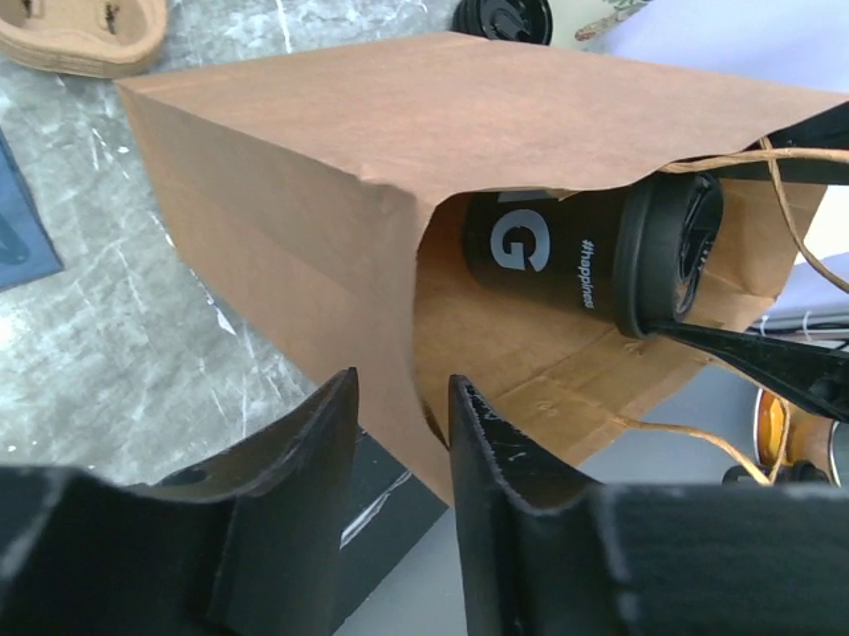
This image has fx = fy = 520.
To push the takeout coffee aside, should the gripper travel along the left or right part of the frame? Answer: right
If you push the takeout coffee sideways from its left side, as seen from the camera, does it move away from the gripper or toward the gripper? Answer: away from the gripper
